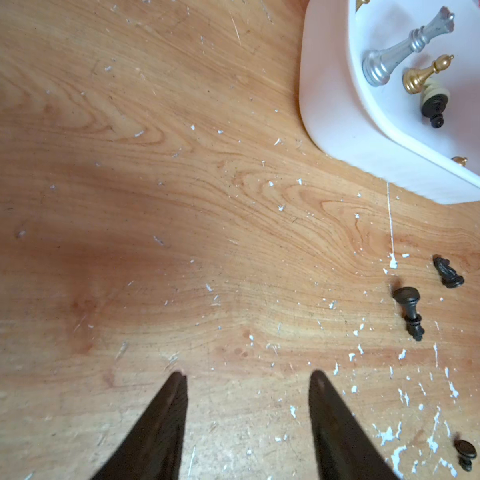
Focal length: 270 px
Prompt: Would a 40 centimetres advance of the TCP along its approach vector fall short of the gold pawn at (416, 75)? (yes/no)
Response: No

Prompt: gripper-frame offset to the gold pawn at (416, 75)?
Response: 0.175 metres to the right, 0.097 metres up and 0.252 metres forward

